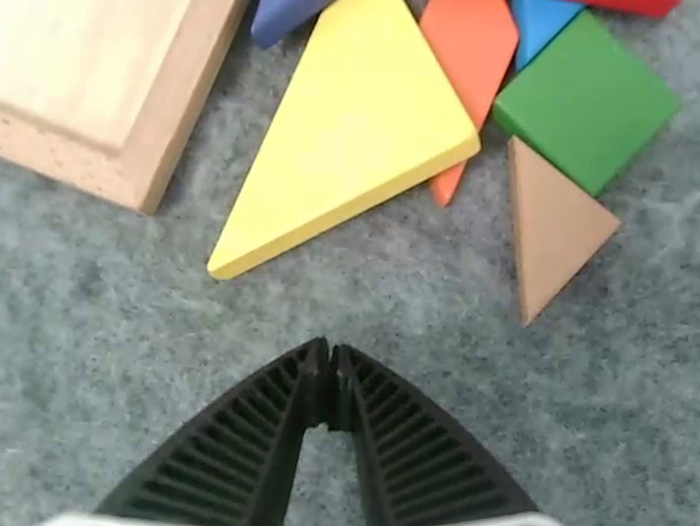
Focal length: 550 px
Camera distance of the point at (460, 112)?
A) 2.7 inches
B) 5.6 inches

B)

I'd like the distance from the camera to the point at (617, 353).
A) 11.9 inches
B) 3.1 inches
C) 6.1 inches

C)

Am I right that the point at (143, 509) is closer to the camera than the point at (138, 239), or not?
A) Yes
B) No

A)

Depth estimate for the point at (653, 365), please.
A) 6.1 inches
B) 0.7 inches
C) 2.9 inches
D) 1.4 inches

A)

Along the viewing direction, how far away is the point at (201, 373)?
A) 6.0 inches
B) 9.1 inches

A)

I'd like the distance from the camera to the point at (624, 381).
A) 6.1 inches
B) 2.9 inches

A)

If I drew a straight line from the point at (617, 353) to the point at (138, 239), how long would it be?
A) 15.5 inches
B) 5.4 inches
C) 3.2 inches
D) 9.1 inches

B)

